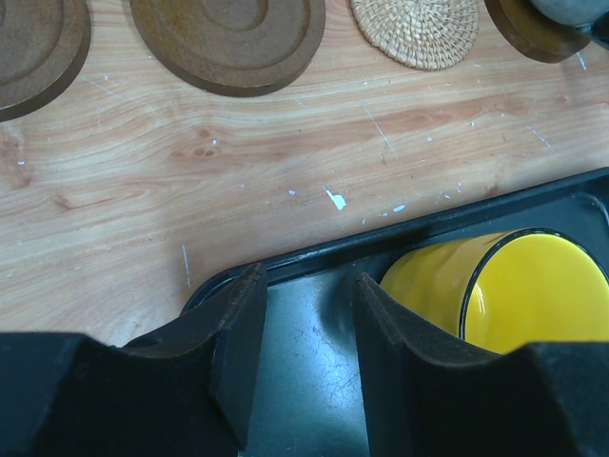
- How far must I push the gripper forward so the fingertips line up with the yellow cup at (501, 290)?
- Close to 1.4 in.
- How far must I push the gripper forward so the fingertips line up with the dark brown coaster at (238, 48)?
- Close to 5.0 in.
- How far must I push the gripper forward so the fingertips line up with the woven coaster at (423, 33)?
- Close to 7.2 in.
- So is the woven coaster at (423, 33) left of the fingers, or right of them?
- Right, as far as I can tell.
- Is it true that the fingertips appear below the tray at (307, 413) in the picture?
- No.
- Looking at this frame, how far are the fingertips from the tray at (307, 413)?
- That's about 3.8 in.
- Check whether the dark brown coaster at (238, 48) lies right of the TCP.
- no
